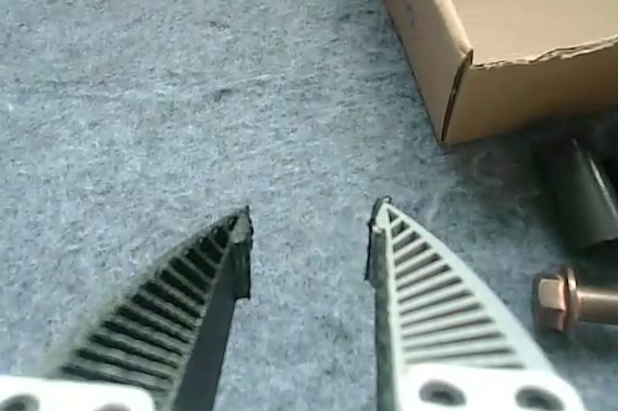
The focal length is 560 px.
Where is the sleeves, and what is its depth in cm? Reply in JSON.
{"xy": [583, 196], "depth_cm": 16.6}
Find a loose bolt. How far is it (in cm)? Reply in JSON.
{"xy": [608, 304], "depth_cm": 15.2}
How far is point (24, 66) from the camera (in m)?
0.241
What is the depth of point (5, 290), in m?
0.193
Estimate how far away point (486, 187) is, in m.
0.185
